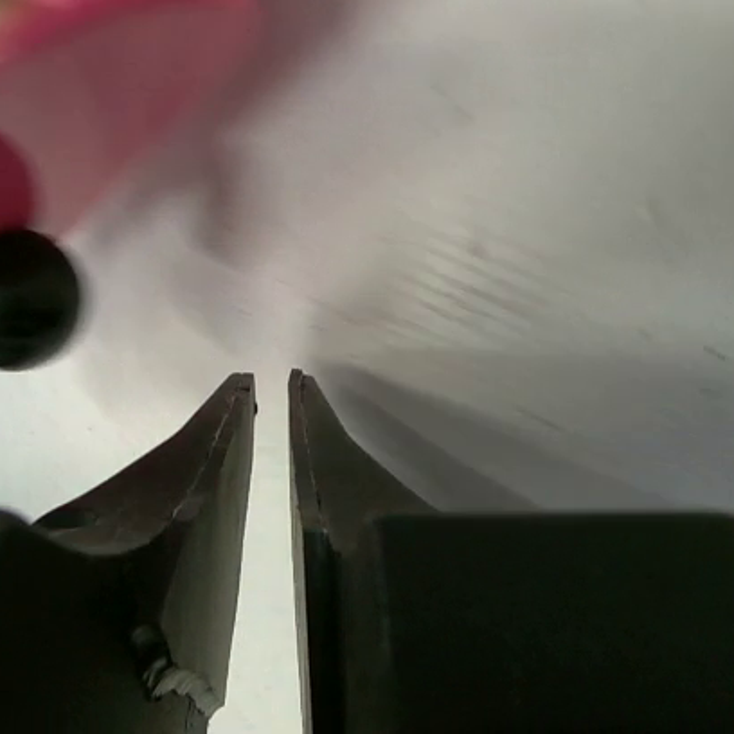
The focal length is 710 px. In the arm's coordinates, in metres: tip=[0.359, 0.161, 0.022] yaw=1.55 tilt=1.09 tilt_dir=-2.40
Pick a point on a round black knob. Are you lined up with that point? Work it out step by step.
Round black knob: at (9, 306)
Going straight down, the gripper lands at: (295, 386)
Error right in the image ≈ -0.018 m
Error up in the image ≈ 0.021 m
Image right, in the arm's axes = (cos(yaw), sin(yaw)) = (cos(1.55), sin(1.55)) = (0.021, 1.000)
Image up, in the arm's axes = (-sin(yaw), cos(yaw)) = (-1.000, 0.021)
Move = error right · image right + error up · image up = -0.018 · (0.021, 1.000) + 0.021 · (-1.000, 0.021) = (-0.021, -0.018) m
Goal = tip + move = (0.359, 0.161) + (-0.021, -0.018) = (0.338, 0.143) m
Length of the move = √((-0.021)² + (-0.018)²) = 0.028 m
Lined up (within 0.02 m)? 0.028 ≥ 0.02, so no
